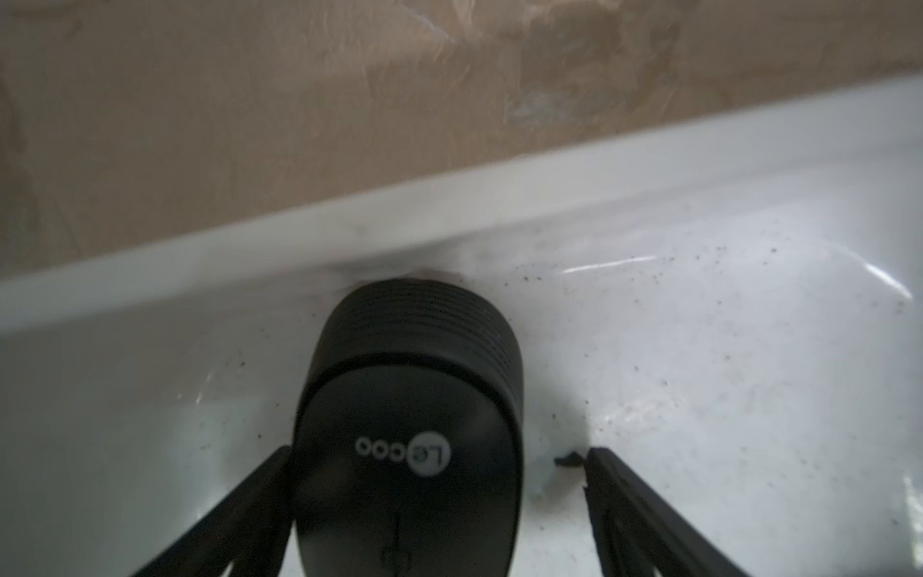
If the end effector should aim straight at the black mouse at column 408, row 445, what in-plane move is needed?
left 9 millimetres, up 25 millimetres

